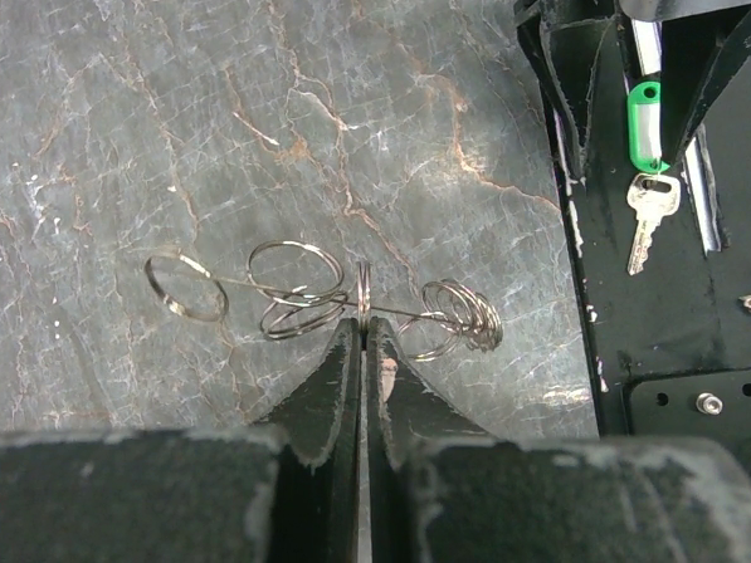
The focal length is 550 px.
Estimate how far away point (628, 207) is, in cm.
27.8
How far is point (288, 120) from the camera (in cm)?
30.7
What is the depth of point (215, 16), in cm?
31.9
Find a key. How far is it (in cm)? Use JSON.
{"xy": [654, 195], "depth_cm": 27.5}
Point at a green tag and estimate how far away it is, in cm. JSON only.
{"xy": [643, 98], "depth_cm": 28.1}
